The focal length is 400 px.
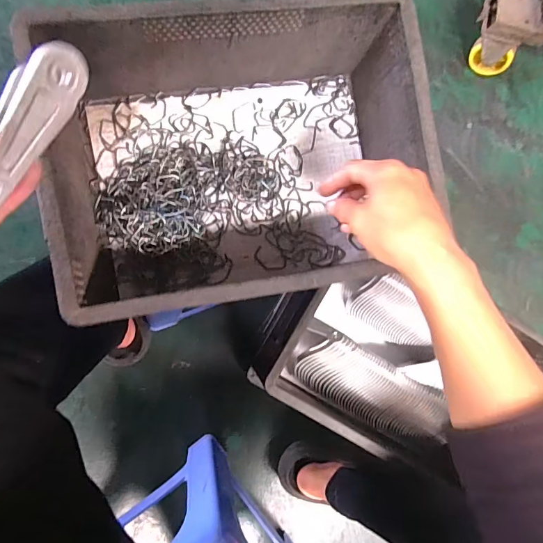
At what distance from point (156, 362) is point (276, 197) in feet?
1.226

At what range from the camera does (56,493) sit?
281 millimetres

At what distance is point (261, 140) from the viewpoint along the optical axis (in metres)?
0.457

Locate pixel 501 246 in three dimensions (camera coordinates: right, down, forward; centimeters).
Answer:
(45.6, -4.9, 82.4)

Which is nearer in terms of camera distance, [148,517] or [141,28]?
[141,28]

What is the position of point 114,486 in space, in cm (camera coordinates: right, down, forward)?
(-25.3, 34.6, 60.9)

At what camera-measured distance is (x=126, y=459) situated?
24.67 inches

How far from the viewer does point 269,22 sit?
1.190ft

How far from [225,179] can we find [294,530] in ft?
2.025

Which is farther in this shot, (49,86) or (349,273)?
(349,273)

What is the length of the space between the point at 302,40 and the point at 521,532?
419 mm

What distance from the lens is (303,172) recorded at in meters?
0.466

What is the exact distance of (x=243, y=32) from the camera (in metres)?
0.367

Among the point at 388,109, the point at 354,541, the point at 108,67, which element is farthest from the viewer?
the point at 354,541

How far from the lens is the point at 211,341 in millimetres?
690

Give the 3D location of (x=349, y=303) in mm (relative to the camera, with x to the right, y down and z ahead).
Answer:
(115, 49, 594)

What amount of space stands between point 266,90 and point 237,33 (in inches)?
3.66

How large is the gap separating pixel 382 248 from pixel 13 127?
8.84 inches

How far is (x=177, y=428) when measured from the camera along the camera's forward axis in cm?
66.1

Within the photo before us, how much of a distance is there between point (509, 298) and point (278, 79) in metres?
0.640

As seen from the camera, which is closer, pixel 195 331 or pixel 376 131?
pixel 376 131

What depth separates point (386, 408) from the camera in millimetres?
578

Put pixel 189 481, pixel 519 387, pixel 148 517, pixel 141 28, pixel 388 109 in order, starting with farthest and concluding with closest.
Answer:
1. pixel 148 517
2. pixel 189 481
3. pixel 388 109
4. pixel 141 28
5. pixel 519 387
